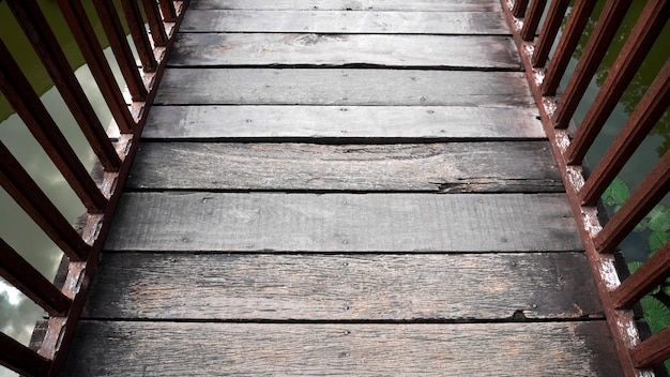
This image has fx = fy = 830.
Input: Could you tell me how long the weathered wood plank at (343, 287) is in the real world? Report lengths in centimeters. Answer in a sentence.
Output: The real-world length of the weathered wood plank at (343, 287) comes to approximately 120 cm.
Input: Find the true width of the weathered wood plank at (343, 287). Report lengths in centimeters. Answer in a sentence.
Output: From the image, the width of the weathered wood plank at (343, 287) is estimated at 14 cm.
